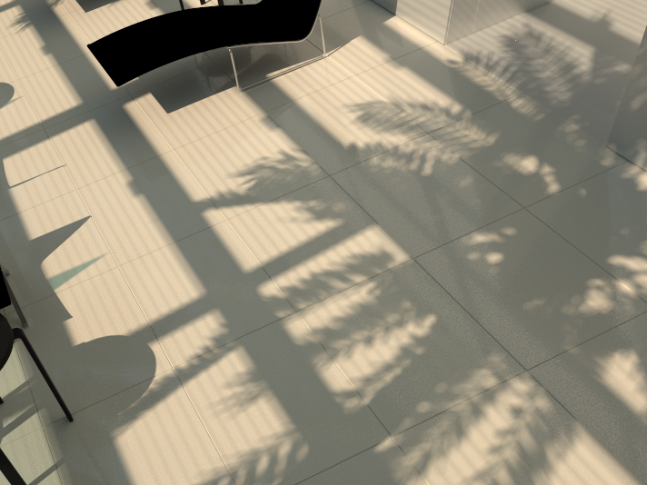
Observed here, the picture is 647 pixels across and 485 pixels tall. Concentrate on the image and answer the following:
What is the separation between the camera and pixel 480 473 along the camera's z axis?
3.76 m

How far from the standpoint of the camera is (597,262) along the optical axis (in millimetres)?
4806

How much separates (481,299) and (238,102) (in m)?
3.13

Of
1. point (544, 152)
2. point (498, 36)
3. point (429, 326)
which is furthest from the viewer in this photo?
point (498, 36)

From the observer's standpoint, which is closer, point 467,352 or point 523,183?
point 467,352

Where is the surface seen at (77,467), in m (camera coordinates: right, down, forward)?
(-1.33, 1.20, 4.09)

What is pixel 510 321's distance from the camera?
453 centimetres

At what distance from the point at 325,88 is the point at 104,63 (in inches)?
72.5

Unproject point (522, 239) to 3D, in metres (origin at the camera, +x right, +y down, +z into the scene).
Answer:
(1.22, -0.01, 5.06)

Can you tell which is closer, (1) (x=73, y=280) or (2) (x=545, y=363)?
(2) (x=545, y=363)

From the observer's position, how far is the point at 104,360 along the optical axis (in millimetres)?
4715

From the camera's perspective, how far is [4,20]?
9104 millimetres

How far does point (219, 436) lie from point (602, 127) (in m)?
3.51

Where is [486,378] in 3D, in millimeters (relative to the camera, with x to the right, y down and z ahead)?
(868, 720, 4223)

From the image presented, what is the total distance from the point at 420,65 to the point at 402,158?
1.31 meters

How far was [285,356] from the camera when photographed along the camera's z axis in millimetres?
4538

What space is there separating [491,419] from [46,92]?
5.48 metres

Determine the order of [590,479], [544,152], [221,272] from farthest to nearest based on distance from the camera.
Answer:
[544,152]
[221,272]
[590,479]

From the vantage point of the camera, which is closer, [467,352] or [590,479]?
[590,479]

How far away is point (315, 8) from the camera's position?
702 cm

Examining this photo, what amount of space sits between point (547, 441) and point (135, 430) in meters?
2.17

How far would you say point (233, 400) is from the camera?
4.32 metres

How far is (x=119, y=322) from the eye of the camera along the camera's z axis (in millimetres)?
4961
